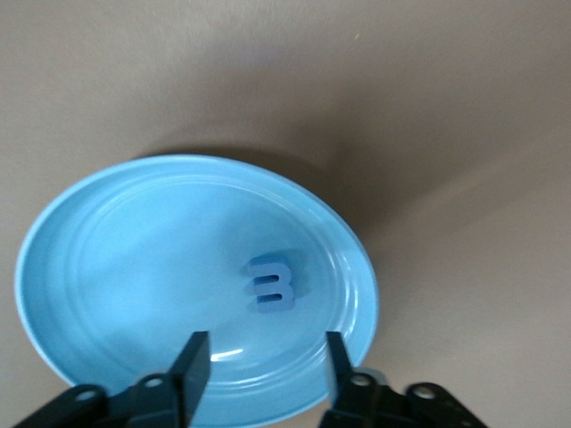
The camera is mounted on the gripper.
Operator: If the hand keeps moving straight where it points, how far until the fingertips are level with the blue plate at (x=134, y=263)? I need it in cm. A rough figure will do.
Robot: Approximately 4 centimeters.
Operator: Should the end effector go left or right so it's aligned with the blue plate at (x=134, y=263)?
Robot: Left.
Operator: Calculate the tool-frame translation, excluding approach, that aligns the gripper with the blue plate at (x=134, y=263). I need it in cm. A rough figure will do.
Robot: Left 8 centimeters, up 3 centimeters.
